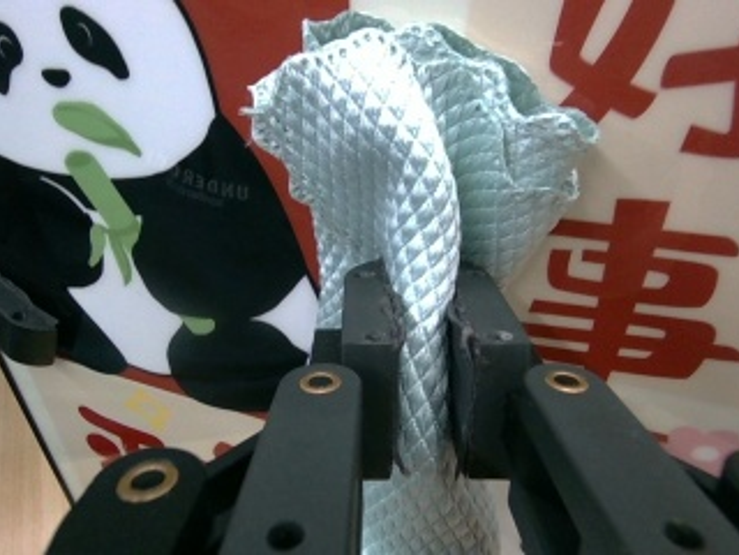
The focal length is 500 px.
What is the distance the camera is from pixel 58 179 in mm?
137

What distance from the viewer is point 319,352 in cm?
8.6

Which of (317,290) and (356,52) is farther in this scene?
(317,290)

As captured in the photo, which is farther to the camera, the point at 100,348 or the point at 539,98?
the point at 100,348

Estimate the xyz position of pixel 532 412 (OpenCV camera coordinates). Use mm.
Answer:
(22, 18, 68)

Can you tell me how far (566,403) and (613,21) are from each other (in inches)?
2.41

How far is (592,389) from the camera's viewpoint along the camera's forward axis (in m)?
0.069

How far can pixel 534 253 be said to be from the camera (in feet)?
0.288

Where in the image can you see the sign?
[693,139]

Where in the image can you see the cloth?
(405, 174)

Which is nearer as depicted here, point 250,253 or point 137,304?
point 250,253

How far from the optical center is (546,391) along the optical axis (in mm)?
69

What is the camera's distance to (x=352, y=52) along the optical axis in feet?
0.252

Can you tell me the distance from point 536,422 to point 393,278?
0.035 meters

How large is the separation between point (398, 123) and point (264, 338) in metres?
0.078

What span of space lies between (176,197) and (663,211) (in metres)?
0.108

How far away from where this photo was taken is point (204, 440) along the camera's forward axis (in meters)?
0.172

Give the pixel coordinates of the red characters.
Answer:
(633,287)

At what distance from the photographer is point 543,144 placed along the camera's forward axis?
0.253 ft

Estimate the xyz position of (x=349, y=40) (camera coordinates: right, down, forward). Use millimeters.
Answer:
(-3, -36, 77)
